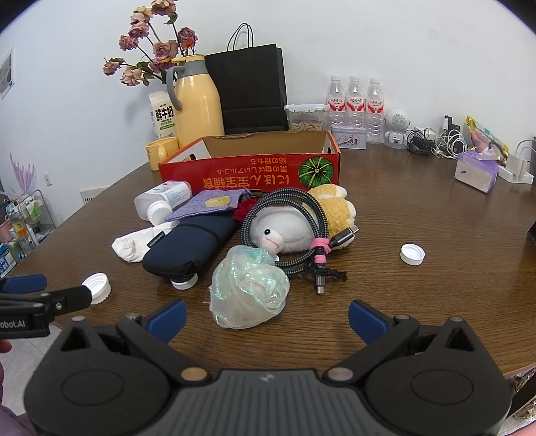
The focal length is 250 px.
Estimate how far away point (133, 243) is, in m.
0.310
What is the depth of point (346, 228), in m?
0.252
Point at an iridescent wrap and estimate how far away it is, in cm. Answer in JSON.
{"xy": [248, 290], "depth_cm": 18.1}
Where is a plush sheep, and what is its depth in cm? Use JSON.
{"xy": [295, 228], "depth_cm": 26.1}
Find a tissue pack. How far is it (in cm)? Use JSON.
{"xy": [475, 171], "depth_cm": 40.9}
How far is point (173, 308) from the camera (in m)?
0.115
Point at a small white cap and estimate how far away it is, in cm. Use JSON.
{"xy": [412, 254], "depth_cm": 25.5}
